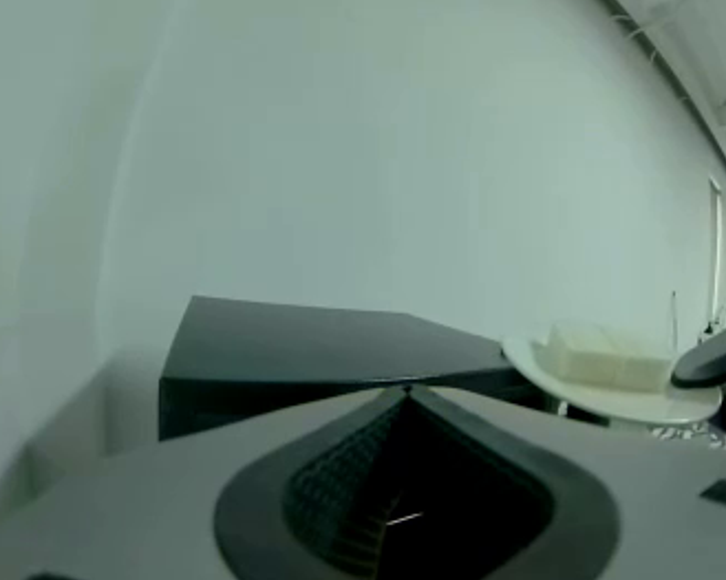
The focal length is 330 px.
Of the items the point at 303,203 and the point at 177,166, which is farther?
the point at 303,203

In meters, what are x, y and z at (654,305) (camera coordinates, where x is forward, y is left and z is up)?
(1.454, -1.586, -0.152)

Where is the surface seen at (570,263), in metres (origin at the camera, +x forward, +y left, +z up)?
(1.074, -0.752, 0.076)

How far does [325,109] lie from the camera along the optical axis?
26.41 inches

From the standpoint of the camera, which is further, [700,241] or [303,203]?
[700,241]

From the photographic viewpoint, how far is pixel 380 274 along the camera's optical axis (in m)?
0.776

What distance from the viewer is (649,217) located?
1369 mm

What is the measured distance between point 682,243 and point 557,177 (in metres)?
1.580

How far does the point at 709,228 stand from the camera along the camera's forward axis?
190.3 cm

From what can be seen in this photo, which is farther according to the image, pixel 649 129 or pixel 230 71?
pixel 649 129

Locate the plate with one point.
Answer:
(647, 406)

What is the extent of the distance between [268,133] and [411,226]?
0.394 meters

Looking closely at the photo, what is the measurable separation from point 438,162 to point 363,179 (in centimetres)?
22.6

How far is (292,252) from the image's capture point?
68.8cm

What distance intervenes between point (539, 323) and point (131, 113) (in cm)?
123.2

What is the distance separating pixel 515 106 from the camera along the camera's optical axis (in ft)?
2.944

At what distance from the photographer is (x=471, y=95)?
2.702 feet

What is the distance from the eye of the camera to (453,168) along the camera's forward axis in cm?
82.6
